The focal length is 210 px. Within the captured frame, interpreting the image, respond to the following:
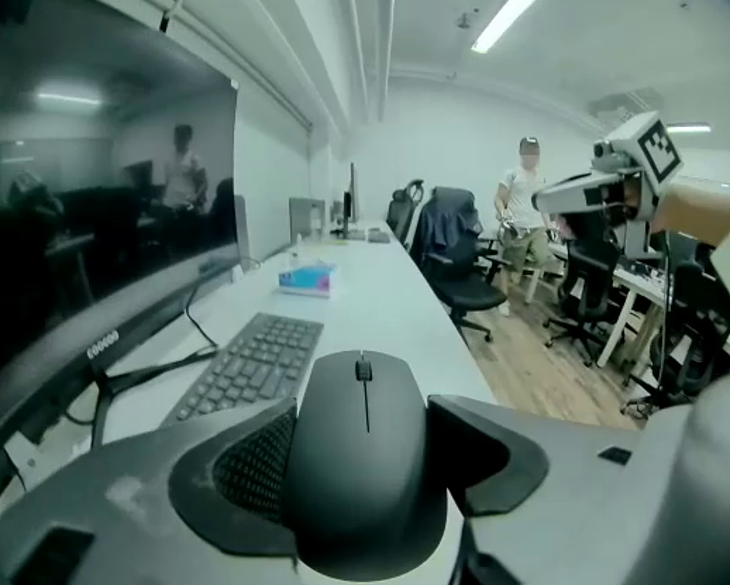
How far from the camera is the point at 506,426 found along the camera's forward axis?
63mm

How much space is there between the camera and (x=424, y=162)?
2731mm

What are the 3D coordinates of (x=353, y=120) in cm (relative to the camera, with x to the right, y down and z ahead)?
(-15.3, -246.0, 255.8)

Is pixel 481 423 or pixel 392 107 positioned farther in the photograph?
pixel 392 107

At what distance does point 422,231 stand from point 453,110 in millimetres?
2450

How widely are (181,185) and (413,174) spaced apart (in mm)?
3162

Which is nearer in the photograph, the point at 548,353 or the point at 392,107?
the point at 548,353

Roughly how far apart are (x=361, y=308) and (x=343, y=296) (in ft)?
0.248

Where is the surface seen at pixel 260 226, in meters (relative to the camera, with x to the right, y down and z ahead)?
(-0.620, -0.396, 1.151)

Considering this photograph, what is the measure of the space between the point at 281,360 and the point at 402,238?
4.236 ft

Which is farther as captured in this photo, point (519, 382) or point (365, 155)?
point (365, 155)

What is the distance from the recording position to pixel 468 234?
1644 mm

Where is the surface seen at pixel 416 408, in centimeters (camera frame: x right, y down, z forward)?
(2.8, 6.2, 10.5)

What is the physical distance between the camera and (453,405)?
0.093m

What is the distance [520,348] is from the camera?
4.983ft

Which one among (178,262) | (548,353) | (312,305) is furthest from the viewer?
(548,353)

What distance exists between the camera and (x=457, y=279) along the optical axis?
64.53 inches

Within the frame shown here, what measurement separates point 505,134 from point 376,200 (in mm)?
2265

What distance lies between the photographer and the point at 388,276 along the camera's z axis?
0.686m

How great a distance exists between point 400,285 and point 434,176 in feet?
9.458

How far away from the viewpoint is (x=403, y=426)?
95mm

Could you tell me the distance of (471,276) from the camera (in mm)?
1718

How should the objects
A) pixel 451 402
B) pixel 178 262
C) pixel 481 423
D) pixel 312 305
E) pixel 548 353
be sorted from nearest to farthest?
pixel 481 423
pixel 451 402
pixel 178 262
pixel 312 305
pixel 548 353
